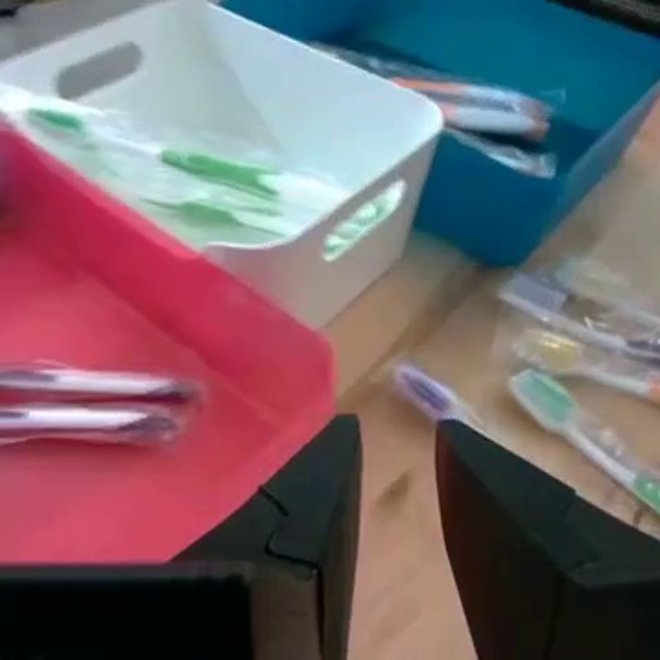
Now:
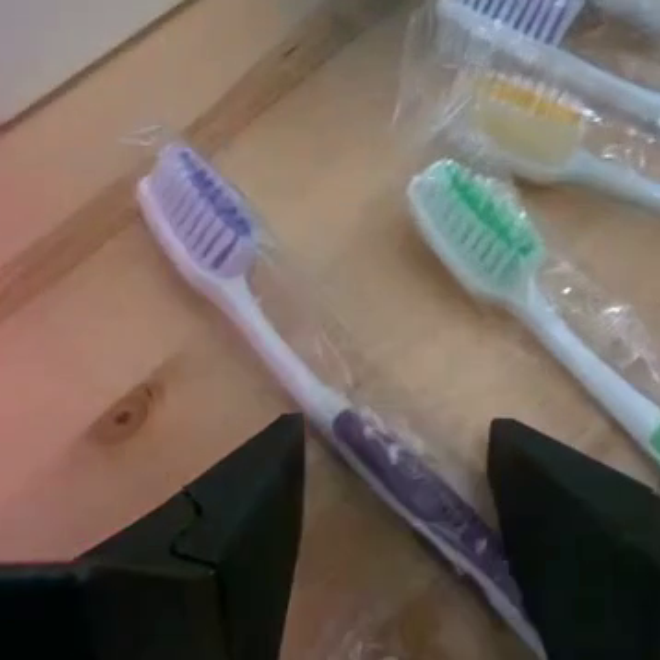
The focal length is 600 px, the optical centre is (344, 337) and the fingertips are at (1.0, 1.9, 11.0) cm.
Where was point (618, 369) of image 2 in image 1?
[613, 457]
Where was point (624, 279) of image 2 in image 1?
[608, 418]
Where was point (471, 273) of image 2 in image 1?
[545, 418]
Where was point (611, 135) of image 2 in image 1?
[591, 355]
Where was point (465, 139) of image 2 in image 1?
[529, 358]
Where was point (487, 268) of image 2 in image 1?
[554, 415]
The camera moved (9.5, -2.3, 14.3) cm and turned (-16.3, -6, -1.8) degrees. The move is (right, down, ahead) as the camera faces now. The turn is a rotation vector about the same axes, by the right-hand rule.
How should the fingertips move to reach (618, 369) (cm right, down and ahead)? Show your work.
Match in image 1: (613, 457)
Lens distortion: small
With the camera's turn undone = (613, 457) rotated by (16.3, 6, 1.8) degrees = (685, 296)
Shift in y = 296 - 369 = -73 px
Pixels from centre = 296 - 337 = -41 px
Depth = (focal length * move down - pixels from centre * move ahead) / shift = (600 * (-2.3) - (-41) * 14.3) / (-73) = (-1380 - (-586.3)) / (-73) = -793.7 / (-73) = 10.9 cm
Right of the camera = (x - centre x) * depth / focal length = (618 - 344) * 10.9 / 600 = 5.0 cm
Down from the camera = (y - centre y) * depth / focal length = (369 - 337) * 10.9 / 600 = 0.6 cm
Offset = (right, down, depth) - fingertips = (5.0, 0.6, 10.9) - (1.0, 1.9, 11.0) = (4.0, -1.3, -0.1) cm
If I closed now, would that point be between the fingertips? maybe
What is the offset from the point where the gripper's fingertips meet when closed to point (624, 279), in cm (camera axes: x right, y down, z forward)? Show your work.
Match in image 1: (608, 418)
Lens distortion: small
With the camera's turn undone = (608, 418) rotated by (16.3, 6, 1.8) degrees = (687, 256)
Shift in x = 687 - 624 = 63 px
Pixels from centre = 687 - 344 = 343 px
Depth = (focal length * move right - pixels from centre * move ahead) / shift = (600 * 9.5 - 343 * 14.3) / 63 = (5700 - 4904.9) / 63 = 795.1 / 63 = 12.6 cm
Right of the camera = (x - centre x) * depth / focal length = (624 - 344) * 12.6 / 600 = 5.9 cm
Down from the camera = (y - centre y) * depth / focal length = (279 - 337) * 12.6 / 600 = -1.2 cm
Offset = (right, down, depth) - fingertips = (5.9, -1.2, 12.6) - (1.0, 1.9, 11.0) = (4.9, -3.1, 1.6) cm
If I closed now, would that point be between the fingertips? no
